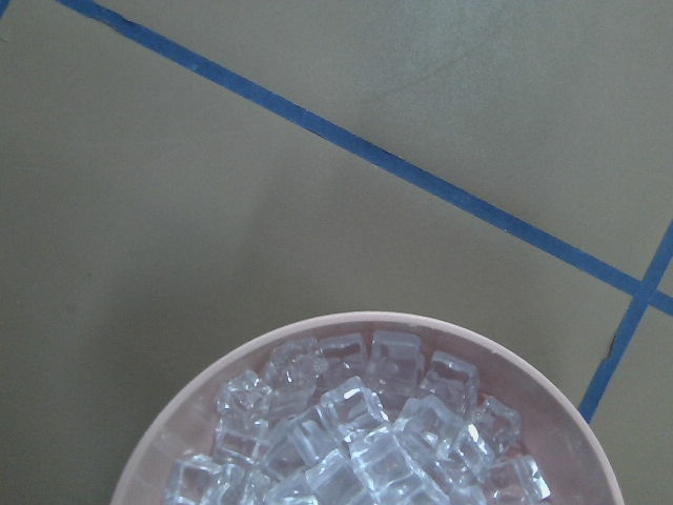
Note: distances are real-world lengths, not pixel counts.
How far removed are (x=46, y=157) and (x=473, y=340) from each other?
24.8cm

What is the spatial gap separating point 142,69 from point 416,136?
15.9 centimetres

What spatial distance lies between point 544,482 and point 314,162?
0.199m

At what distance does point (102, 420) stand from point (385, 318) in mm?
190

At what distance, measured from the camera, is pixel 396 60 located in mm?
278

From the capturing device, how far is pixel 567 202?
281 millimetres

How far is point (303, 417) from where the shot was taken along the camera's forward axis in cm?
22.7

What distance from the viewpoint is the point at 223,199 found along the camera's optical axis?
0.904 feet

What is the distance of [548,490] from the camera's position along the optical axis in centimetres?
22.6

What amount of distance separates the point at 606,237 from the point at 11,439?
0.358 meters

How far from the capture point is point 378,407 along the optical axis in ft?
0.734

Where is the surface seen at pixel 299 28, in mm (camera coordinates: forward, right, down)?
(276, -22, -126)

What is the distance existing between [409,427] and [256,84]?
0.199 meters

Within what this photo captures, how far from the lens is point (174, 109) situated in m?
0.274

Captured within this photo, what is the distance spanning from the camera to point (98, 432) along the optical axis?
0.273 m

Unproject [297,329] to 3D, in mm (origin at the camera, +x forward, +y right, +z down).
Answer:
(180, -15, 29)

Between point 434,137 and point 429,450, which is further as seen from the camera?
point 434,137

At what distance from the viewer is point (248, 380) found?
227 millimetres

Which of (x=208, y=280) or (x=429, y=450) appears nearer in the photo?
(x=429, y=450)

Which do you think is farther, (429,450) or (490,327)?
(490,327)

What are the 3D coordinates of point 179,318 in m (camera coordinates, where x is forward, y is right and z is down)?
(0.275, -0.089, 0.038)
